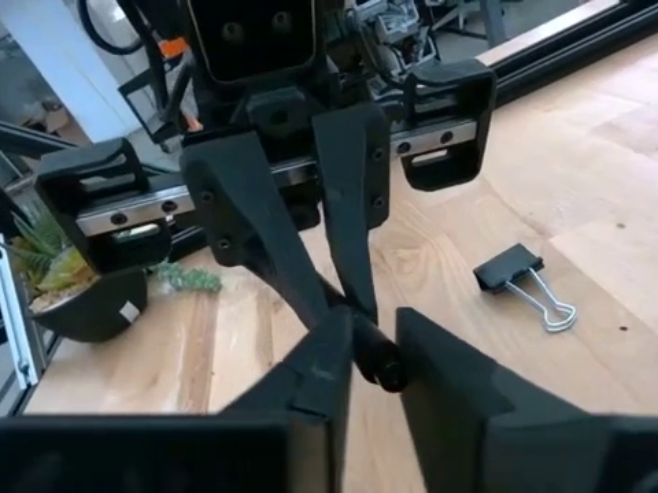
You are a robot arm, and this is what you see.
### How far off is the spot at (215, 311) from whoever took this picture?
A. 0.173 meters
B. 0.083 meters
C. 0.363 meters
C

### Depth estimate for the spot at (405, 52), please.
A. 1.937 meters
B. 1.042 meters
A

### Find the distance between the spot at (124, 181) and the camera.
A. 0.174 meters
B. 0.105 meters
A

